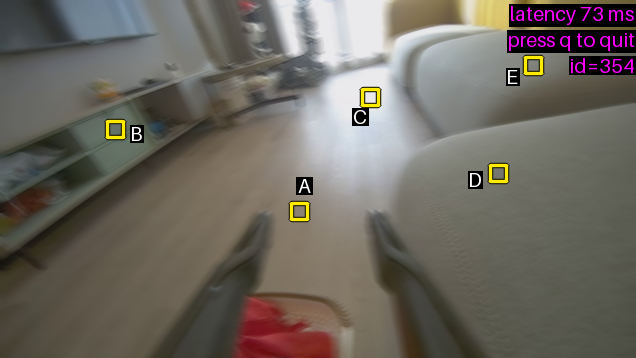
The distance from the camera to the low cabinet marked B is 1.50 m.
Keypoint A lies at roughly 0.97 m from the camera.
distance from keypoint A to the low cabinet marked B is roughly 1.36 m
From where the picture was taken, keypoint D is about 0.31 m away.
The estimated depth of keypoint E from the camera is 0.64 m.
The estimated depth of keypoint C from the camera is 2.12 m.
